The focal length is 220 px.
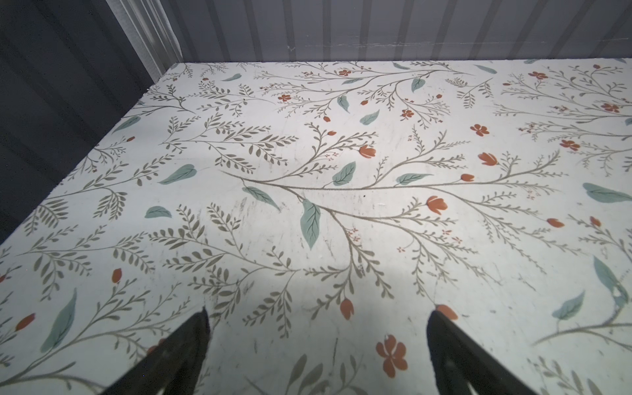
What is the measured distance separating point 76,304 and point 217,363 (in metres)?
0.104

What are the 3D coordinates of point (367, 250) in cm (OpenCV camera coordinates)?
(3.5, 3.5, 15.4)

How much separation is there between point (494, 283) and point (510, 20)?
0.366 m

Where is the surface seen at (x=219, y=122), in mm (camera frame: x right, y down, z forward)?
(-108, -77, 247)

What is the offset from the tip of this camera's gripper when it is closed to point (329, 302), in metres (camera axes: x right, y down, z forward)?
(0.008, 0.009, 0.042)

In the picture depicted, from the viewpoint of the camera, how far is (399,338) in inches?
4.87

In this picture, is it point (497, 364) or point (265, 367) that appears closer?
point (497, 364)

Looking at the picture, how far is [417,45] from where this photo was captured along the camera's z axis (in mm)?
343

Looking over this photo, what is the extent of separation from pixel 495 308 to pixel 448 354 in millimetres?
77

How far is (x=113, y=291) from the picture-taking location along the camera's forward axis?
0.477ft

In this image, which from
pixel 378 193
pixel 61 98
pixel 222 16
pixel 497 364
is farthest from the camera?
pixel 222 16

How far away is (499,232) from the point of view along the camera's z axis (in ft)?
0.517

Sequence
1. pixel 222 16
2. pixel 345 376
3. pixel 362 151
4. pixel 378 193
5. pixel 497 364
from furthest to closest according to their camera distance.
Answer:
pixel 222 16 → pixel 362 151 → pixel 378 193 → pixel 345 376 → pixel 497 364

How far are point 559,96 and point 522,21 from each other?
0.454 feet

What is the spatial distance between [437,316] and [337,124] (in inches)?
7.48

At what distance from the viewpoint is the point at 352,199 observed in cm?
18.0

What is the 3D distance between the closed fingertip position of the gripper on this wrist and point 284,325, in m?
0.044

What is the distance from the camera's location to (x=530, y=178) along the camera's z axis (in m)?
0.184

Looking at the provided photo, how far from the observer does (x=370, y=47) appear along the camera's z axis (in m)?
0.351

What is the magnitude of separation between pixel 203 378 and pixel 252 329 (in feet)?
0.102

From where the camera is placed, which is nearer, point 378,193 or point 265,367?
point 265,367

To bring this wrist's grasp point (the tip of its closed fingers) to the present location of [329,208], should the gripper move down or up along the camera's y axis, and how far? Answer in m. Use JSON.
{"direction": "up", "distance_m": 0.042}

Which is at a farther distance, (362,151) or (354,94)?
(354,94)

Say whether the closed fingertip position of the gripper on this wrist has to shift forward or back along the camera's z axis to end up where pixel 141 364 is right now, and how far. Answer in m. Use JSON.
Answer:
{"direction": "back", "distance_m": 0.028}

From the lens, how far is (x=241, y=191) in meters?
0.189

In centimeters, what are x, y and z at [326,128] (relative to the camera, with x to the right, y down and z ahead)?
(1.0, -6.7, 23.3)

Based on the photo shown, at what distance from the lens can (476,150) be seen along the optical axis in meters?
0.205
